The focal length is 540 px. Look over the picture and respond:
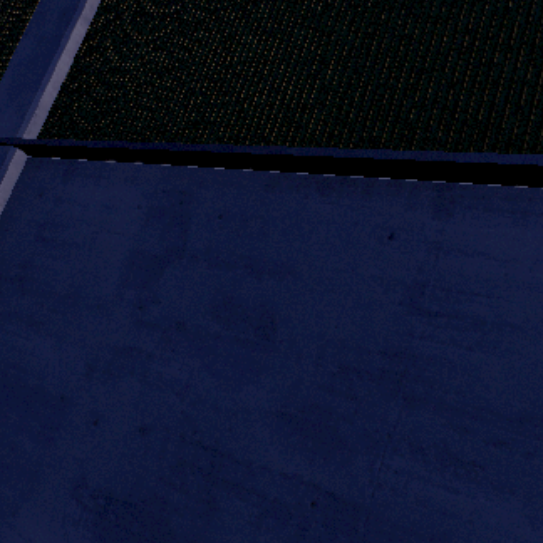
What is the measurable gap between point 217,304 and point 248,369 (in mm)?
642

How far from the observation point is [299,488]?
3.52 metres

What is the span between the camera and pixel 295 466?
359cm

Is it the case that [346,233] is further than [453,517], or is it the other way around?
[346,233]

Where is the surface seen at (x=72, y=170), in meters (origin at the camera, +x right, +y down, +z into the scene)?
(-2.20, -1.11, 5.80)

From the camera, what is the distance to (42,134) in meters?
6.31

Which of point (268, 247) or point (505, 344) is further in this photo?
point (268, 247)

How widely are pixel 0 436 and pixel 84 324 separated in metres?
1.30

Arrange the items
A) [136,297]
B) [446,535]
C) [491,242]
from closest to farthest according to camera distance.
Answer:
[446,535] < [491,242] < [136,297]

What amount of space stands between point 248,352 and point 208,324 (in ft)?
1.51

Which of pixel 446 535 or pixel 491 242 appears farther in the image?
pixel 491 242

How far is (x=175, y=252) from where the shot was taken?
4.74 m

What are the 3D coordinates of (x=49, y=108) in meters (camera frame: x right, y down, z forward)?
(-2.72, -1.99, 6.43)

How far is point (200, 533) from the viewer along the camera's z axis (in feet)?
12.1

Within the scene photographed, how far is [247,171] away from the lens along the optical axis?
4.75m

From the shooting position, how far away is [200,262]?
4581 millimetres

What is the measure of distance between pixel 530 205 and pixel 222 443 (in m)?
2.66

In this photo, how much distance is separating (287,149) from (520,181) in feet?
5.52

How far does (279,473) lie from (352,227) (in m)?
1.86

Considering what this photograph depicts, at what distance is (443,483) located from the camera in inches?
126

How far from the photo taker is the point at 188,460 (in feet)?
12.9

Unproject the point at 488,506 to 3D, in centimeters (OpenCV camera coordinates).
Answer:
(121, 133, 307)

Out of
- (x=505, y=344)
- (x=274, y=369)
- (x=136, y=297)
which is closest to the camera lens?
(x=505, y=344)
